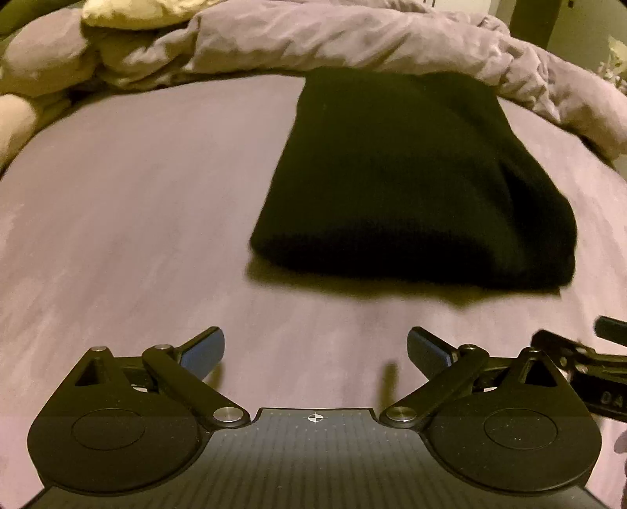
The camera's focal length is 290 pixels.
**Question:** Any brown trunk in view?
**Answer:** No.

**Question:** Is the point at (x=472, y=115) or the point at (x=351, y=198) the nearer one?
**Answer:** The point at (x=351, y=198).

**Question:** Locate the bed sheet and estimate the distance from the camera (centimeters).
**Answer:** (x=137, y=219), 22.9 cm

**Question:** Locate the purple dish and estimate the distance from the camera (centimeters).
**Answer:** Not in frame.

